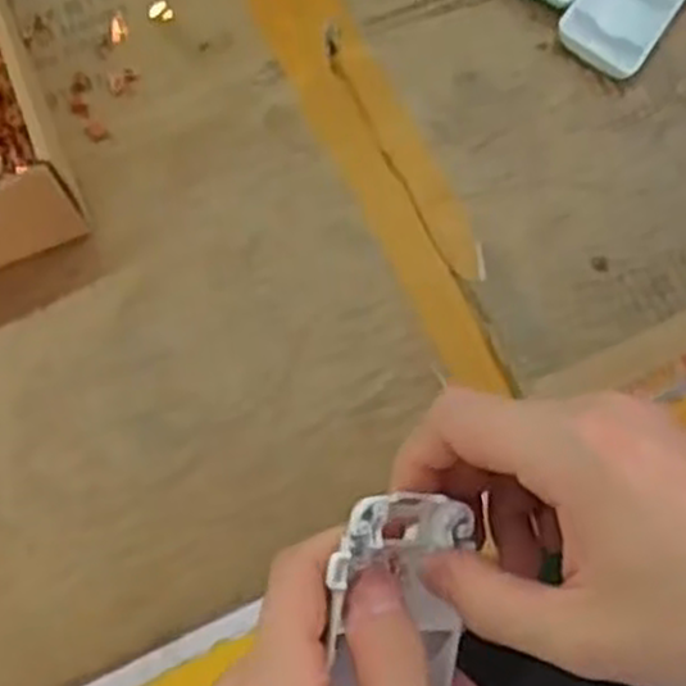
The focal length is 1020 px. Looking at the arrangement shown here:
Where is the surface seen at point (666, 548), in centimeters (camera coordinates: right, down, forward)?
(8.6, 5.5, 26.6)

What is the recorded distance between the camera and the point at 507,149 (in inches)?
19.54

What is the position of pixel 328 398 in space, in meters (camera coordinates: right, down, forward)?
(-0.006, 0.025, 0.460)

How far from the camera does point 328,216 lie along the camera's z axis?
481 millimetres

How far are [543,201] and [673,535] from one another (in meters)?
0.250

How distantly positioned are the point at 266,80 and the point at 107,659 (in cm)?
28.1

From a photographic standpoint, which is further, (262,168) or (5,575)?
(262,168)

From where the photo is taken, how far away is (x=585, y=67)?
1.649ft

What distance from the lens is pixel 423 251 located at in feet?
1.562

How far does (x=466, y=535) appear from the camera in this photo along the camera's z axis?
31.9 centimetres

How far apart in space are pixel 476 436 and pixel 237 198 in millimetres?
239

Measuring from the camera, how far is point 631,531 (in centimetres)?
26.8

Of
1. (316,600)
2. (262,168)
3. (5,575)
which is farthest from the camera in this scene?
(262,168)

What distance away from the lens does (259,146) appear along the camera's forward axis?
0.496m

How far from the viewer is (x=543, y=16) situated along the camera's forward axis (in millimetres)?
508

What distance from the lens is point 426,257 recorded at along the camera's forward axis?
1.559 ft

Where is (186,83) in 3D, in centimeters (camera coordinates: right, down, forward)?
(-7.7, -12.8, 51.1)

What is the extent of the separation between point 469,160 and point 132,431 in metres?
0.205

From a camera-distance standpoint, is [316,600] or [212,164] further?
[212,164]

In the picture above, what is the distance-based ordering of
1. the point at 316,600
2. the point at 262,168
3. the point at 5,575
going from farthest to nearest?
1. the point at 262,168
2. the point at 5,575
3. the point at 316,600

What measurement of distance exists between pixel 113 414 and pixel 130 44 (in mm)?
190

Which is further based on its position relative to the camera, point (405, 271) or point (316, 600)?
point (405, 271)

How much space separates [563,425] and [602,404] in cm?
1.7
